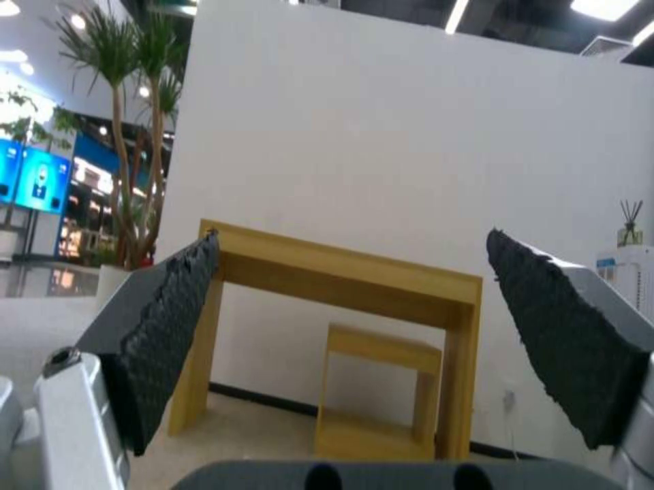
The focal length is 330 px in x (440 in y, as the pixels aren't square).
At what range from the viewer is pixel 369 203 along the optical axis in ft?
7.204

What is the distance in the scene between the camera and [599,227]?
84.99 inches

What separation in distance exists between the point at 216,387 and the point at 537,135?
2.472m

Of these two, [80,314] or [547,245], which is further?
[80,314]

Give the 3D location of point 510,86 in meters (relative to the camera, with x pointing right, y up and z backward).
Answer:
(1.257, 0.822, -2.250)

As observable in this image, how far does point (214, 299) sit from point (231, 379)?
21.62 inches

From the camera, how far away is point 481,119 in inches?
87.95

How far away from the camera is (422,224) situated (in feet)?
7.147

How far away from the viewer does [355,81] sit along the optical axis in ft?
7.437

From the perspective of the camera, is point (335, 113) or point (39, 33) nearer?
point (335, 113)

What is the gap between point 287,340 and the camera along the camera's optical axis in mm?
2142

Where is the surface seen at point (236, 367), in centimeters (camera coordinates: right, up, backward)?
(-58.4, -58.9, -212.5)

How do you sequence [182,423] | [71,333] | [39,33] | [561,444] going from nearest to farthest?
[182,423] → [561,444] → [71,333] → [39,33]

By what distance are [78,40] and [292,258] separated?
7.308ft

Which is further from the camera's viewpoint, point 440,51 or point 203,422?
point 440,51

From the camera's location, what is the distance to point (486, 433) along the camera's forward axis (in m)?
2.053

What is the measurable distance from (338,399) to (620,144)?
228.0 centimetres

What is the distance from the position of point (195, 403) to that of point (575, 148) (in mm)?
2652

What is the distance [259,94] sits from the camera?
2267mm

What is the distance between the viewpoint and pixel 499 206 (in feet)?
7.157

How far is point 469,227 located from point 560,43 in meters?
3.820

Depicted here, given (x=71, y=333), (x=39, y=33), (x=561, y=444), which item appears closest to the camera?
(x=561, y=444)

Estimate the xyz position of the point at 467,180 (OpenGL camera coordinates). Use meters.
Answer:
(0.936, 0.331, -2.200)
